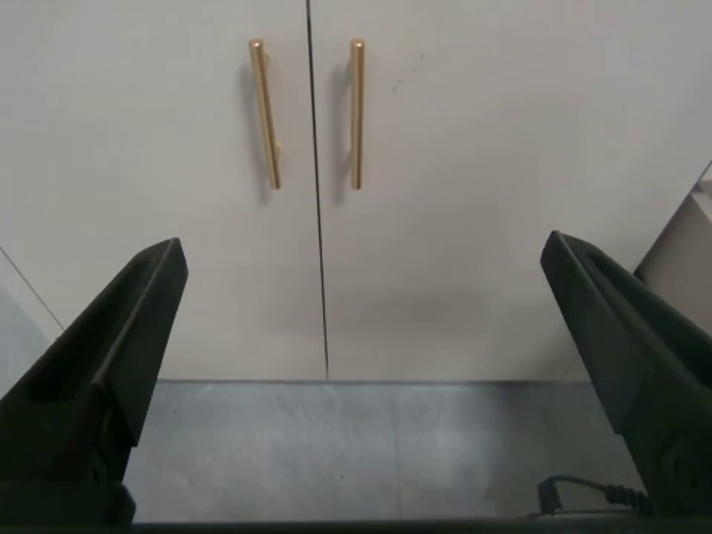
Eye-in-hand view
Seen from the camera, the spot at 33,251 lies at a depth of 53.9 centimeters.
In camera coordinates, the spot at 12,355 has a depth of 61.4 centimeters.
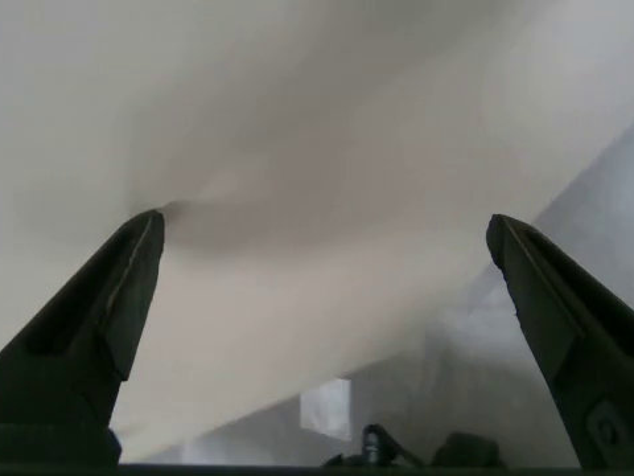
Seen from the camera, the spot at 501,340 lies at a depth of 57.3 centimeters.
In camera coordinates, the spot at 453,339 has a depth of 61.2 centimeters.
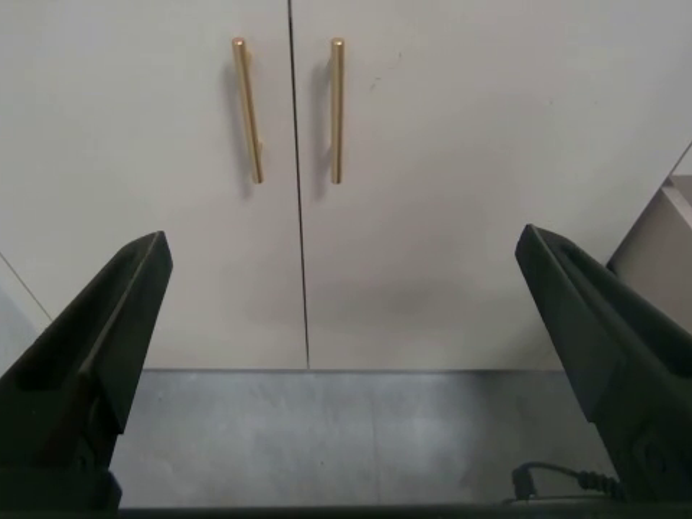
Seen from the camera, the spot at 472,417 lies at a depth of 85.9 centimeters.
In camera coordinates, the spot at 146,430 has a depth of 80.3 centimeters.
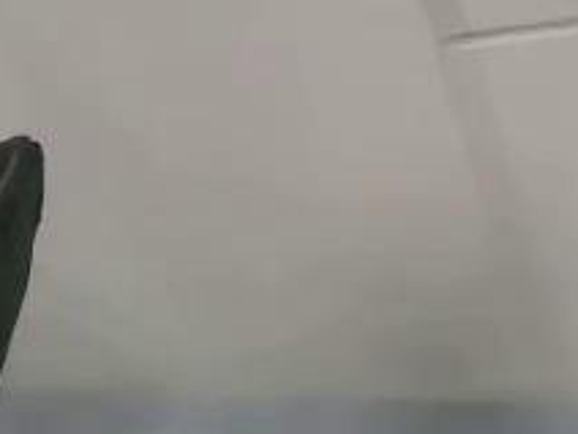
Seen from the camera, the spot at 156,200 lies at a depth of 55.3 centimeters.
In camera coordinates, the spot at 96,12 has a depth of 41.9 centimeters.
